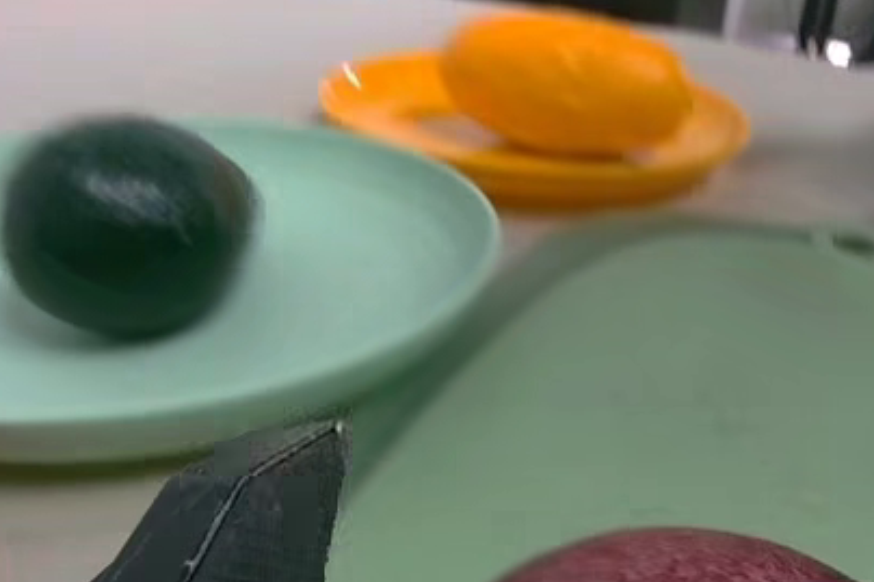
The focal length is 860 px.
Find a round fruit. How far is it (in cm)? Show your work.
Position in the image: (557, 81)
Edge pixels: (446, 85), (689, 85)
Apparent size = 689 − 446 = 243 px
True size ≈ 10.1 cm
Distance from the camera = focal length × true size ÷ apparent size = 860 × 10.1 ÷ 243 = 35.7 cm
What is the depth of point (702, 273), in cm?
27.9
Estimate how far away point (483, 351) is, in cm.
22.6
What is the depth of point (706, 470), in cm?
19.0
